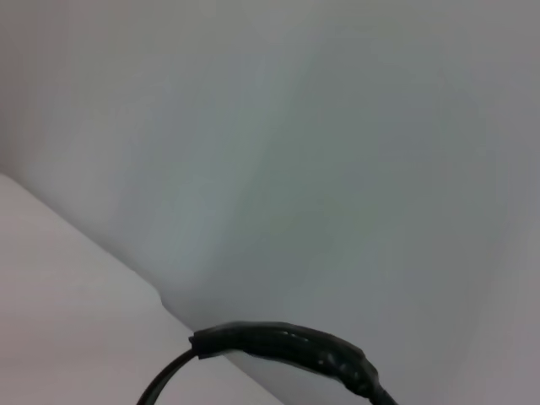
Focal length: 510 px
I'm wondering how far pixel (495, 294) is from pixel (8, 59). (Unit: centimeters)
81.4 centimeters.

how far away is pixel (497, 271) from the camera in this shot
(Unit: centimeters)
41.0 centimeters.

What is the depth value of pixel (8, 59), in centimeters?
84.7 centimeters.

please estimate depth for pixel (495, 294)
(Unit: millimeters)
410 millimeters.

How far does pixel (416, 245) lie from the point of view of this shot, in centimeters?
44.8 centimeters.

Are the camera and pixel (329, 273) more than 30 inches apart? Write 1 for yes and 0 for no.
0

